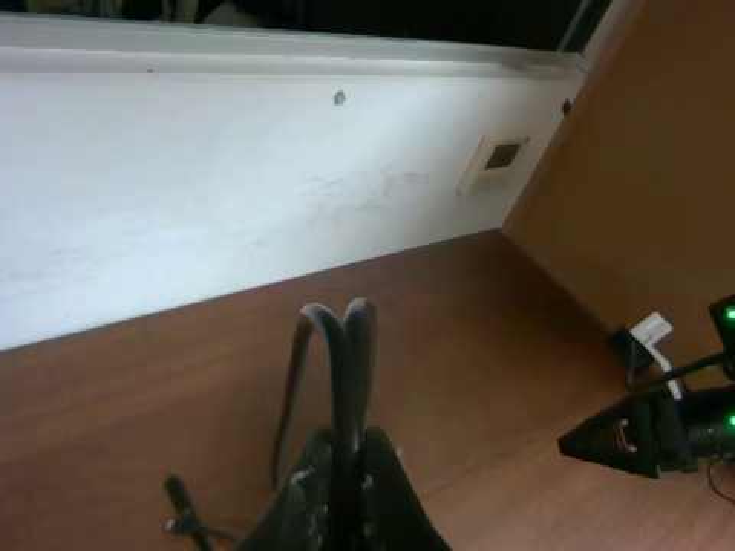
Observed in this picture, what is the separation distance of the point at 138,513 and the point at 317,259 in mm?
468

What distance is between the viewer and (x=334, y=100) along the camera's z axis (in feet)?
2.098

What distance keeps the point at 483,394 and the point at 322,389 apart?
26.3 cm

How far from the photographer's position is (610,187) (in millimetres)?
960

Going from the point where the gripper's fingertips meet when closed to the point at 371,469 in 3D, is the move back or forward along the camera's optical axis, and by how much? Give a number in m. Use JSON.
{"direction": "back", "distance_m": 0.020}

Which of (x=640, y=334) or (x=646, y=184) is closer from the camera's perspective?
(x=640, y=334)

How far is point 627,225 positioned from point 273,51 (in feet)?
2.402

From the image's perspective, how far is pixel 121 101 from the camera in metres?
0.487

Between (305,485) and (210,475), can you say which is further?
(210,475)

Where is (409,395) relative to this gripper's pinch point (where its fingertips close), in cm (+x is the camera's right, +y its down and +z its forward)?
(6.6, 14.7, 65.5)

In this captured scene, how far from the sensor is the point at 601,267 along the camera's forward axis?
3.318 ft

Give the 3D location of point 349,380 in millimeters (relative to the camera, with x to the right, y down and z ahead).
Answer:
(-3, 20, 93)

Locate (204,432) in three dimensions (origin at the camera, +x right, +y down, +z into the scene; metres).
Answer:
(-0.204, 0.196, 0.613)

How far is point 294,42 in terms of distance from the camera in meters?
0.588

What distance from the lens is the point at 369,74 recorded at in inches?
25.44

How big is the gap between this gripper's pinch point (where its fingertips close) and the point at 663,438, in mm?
406

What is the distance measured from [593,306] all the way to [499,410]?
39.7cm

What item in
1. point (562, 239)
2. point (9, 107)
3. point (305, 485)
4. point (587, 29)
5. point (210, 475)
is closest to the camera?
point (305, 485)

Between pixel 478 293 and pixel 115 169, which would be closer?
pixel 115 169

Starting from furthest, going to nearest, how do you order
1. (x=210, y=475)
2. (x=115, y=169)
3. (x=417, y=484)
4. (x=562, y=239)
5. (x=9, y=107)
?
(x=562, y=239), (x=417, y=484), (x=210, y=475), (x=115, y=169), (x=9, y=107)

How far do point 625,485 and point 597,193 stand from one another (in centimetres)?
53.4

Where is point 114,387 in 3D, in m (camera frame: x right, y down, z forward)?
(-0.321, 0.142, 0.618)

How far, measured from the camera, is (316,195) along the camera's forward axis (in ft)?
2.446

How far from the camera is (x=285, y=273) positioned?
0.837 metres

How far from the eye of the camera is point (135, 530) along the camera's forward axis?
513mm

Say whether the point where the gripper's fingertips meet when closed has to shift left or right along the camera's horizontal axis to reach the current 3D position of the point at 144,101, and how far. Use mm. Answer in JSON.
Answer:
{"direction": "left", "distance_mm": 225}

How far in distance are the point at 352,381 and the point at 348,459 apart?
1.5 centimetres
